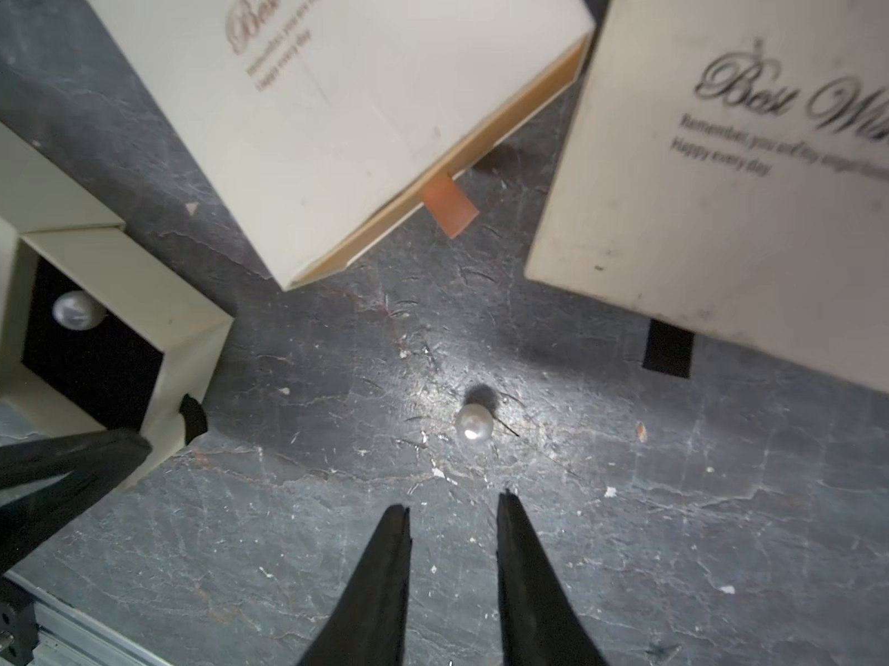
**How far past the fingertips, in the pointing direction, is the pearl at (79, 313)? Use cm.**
6

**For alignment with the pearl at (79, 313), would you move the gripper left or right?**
left

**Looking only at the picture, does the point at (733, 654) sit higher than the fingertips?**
no

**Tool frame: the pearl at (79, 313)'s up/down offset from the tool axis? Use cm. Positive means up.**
3

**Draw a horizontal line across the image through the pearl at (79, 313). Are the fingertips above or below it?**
below

